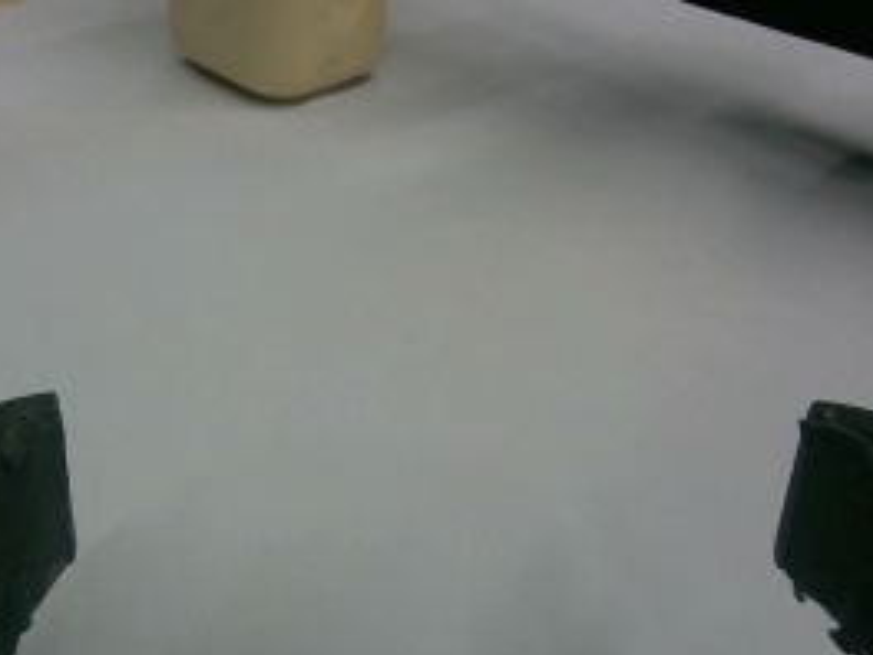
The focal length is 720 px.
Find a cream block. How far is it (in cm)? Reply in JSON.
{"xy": [286, 47], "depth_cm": 30.8}
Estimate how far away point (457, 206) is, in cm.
28.1
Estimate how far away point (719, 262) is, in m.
0.273
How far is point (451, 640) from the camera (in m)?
0.154
